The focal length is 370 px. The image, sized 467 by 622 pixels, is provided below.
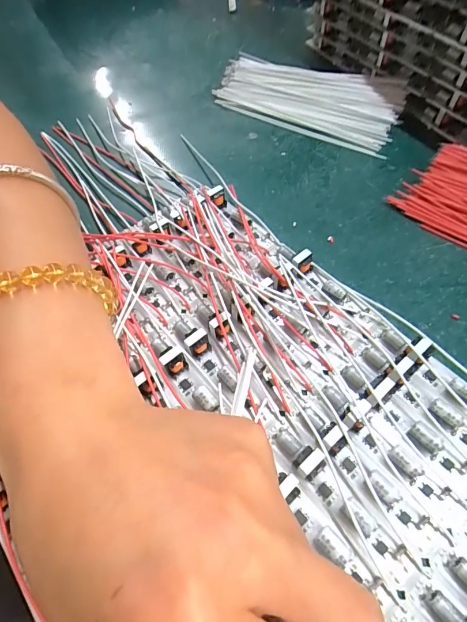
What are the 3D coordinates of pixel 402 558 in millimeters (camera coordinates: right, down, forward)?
(64, 94, 140)

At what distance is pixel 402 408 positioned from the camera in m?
0.170

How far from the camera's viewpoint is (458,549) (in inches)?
5.56

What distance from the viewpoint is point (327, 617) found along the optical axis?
9.1cm

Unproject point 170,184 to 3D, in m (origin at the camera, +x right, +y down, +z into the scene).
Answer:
(-0.044, -0.089, 0.261)

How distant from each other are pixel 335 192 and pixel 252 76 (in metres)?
0.138

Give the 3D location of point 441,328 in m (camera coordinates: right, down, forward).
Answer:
(0.107, 0.009, 0.191)

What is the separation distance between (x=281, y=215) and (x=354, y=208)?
47mm

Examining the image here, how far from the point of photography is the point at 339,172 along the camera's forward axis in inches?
10.01

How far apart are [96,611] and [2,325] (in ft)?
0.321

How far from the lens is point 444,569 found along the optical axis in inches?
5.43

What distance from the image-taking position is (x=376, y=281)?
208 mm

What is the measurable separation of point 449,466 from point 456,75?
24.7 cm

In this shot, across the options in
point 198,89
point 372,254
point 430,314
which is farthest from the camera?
point 198,89

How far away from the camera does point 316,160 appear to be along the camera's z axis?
26.1 cm

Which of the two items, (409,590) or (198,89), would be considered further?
(198,89)

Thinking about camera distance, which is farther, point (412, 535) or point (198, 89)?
point (198, 89)

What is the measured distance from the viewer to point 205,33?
334mm

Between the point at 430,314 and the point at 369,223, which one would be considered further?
the point at 369,223

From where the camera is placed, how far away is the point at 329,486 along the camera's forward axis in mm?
155

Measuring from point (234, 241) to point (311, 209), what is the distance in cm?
5.7

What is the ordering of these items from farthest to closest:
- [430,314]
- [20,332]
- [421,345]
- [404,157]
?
1. [404,157]
2. [430,314]
3. [421,345]
4. [20,332]

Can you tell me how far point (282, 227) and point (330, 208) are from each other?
3.5cm
